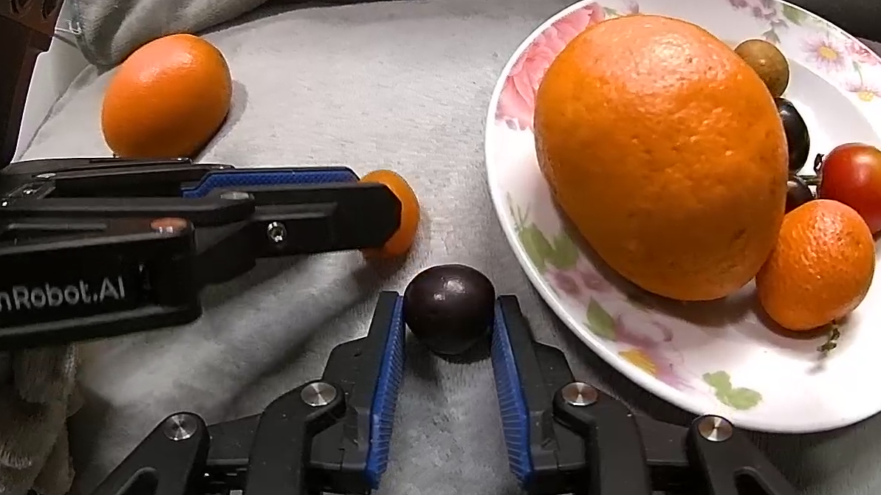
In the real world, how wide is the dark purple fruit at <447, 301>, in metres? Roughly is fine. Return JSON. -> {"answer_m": 0.02}
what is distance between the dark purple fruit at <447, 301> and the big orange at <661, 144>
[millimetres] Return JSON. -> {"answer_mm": 63}
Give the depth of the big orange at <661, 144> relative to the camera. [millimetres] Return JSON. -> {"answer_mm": 77}
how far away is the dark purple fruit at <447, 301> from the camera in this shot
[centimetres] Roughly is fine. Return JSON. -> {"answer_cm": 11}
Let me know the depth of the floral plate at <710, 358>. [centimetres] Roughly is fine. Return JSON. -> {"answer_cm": 9}
